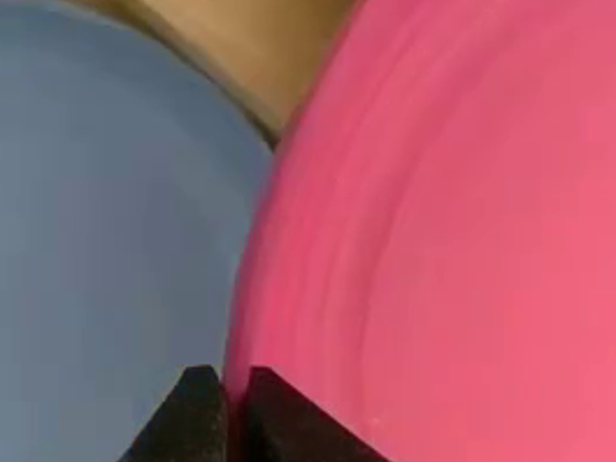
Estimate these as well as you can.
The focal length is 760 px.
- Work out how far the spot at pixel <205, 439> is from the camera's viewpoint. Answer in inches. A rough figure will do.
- around 3 inches
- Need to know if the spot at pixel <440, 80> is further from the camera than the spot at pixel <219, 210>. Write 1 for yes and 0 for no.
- 0
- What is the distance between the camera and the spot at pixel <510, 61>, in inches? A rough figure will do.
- around 5 inches
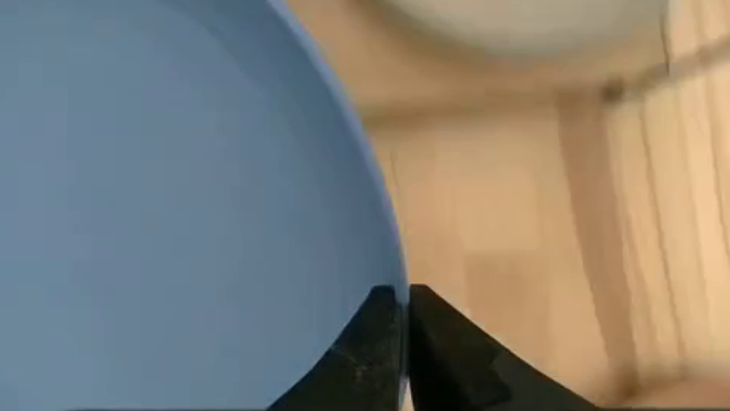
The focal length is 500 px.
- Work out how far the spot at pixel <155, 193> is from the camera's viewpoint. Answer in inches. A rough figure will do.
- around 5 inches
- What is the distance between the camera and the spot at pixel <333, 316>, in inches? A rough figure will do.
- around 5 inches
